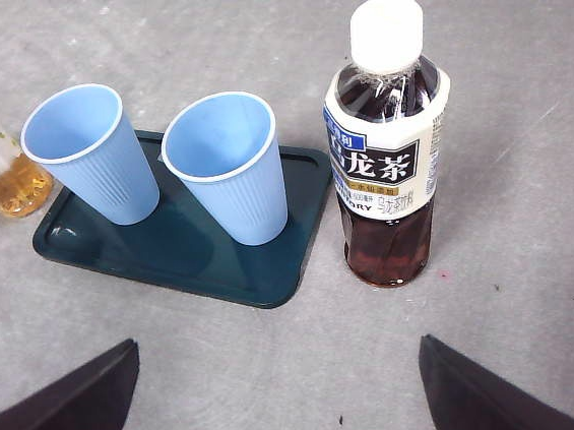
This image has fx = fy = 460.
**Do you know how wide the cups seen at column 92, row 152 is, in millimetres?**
approximately 75 millimetres

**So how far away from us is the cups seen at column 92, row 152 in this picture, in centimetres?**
approximately 34.3 centimetres

